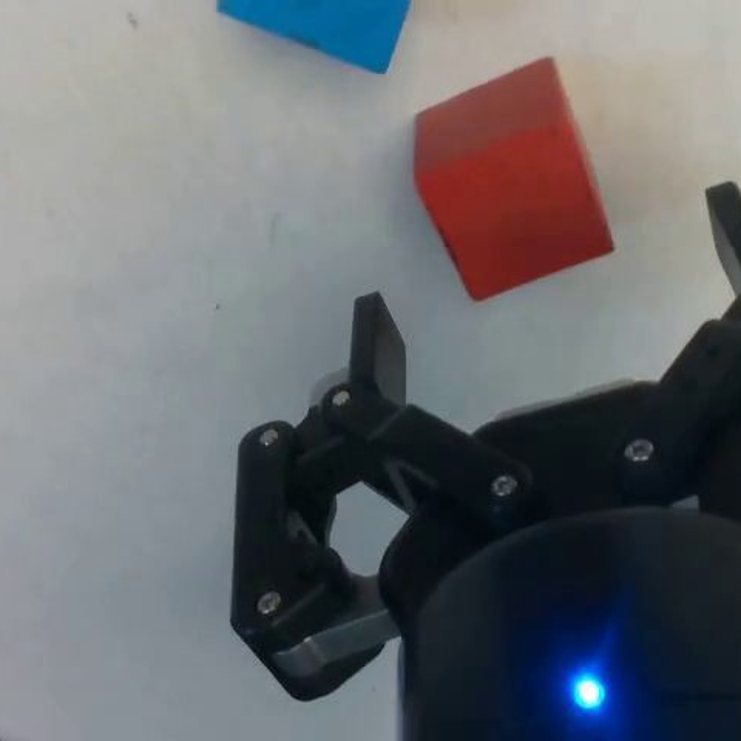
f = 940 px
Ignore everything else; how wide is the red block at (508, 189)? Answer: 4.9 cm.
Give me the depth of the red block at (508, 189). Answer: 28.2 cm.
